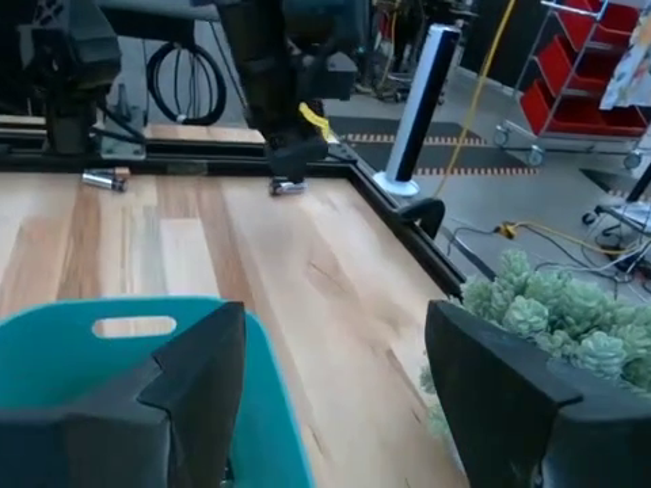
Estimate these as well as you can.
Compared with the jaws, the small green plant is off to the right.
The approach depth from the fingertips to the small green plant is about ten centimetres.
